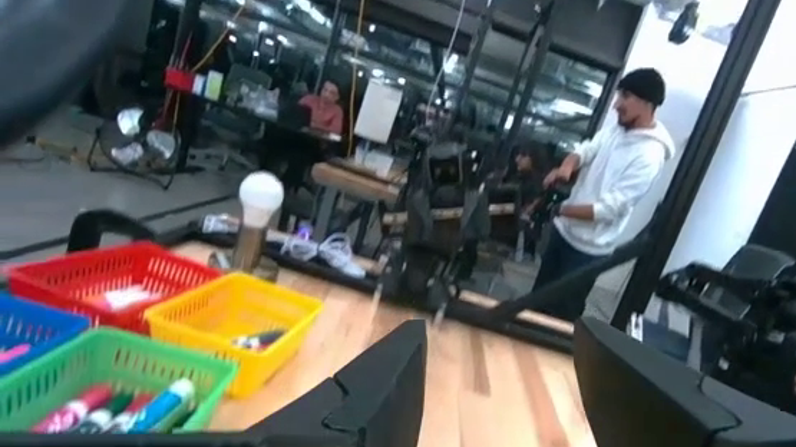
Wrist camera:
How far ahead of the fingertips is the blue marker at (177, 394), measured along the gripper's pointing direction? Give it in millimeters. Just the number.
192

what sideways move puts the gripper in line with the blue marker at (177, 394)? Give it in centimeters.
22.4 left

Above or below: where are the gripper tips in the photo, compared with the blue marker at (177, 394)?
above

